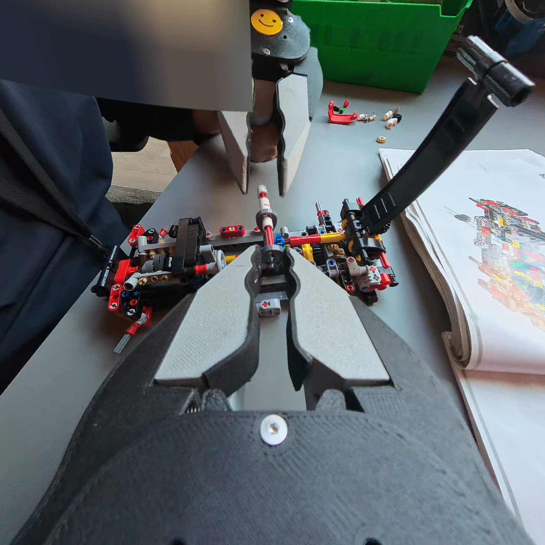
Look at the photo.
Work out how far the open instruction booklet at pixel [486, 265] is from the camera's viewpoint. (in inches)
7.2

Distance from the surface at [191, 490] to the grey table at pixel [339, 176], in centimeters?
30.7

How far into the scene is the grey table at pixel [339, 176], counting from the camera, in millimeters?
285

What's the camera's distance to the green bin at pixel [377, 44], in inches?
14.5

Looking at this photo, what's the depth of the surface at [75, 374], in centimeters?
17.0

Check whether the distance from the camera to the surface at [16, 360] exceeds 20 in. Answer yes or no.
No

